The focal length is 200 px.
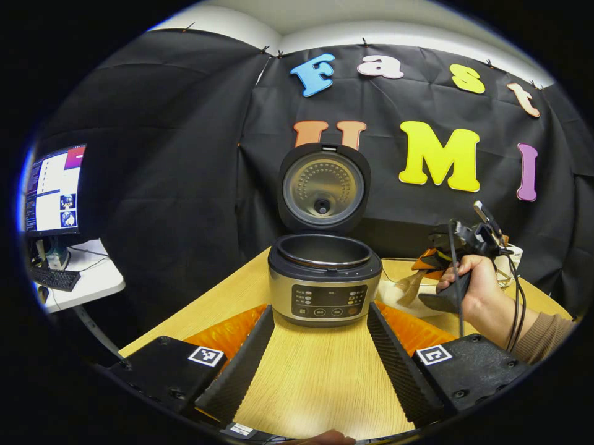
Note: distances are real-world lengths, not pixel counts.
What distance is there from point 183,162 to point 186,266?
0.51 m

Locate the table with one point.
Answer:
[313,383]

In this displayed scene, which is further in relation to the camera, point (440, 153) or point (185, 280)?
point (185, 280)

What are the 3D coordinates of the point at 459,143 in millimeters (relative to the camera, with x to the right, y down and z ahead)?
(589, -349, 483)

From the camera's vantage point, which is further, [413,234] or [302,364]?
[413,234]

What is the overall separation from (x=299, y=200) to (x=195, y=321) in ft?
1.22

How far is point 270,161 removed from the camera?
81.5 cm

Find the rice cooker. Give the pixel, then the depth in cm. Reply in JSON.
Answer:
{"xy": [325, 285], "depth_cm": 26.0}

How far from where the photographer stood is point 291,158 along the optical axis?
1.312 ft

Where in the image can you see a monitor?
(53, 191)

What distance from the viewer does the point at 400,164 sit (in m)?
0.63

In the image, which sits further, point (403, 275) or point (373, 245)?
point (373, 245)

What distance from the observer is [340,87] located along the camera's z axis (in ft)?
2.23

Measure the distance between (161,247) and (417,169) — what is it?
1.09 metres

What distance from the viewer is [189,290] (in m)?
0.78

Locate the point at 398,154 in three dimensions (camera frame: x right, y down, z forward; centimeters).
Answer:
(37.3, -29.7, 62.4)

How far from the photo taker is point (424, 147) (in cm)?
56.5

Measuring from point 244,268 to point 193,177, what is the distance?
501 millimetres

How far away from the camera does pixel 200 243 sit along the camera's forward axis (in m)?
0.81

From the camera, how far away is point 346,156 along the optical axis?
392 millimetres
